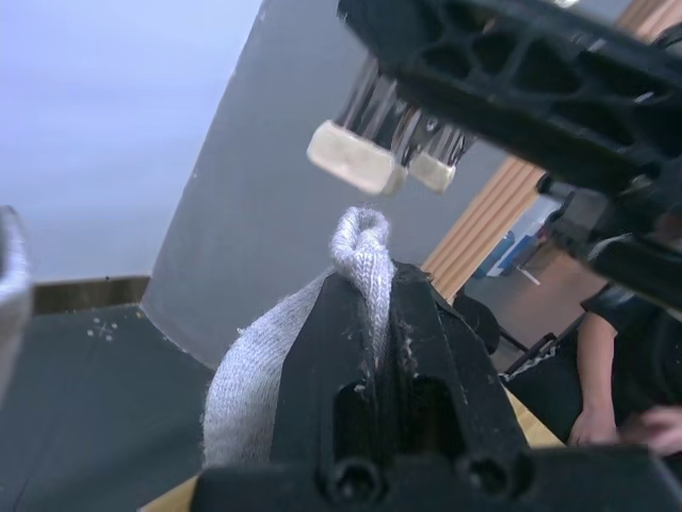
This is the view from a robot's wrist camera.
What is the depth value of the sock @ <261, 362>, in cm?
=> 8.6 centimetres.
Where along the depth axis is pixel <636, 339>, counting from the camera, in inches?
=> 34.6 inches.
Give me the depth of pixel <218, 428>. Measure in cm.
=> 8.2 centimetres.
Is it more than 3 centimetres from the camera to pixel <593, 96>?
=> Yes.
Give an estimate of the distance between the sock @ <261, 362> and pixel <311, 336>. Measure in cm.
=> 2.1 centimetres.
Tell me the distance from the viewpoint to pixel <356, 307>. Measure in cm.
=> 7.4 centimetres.
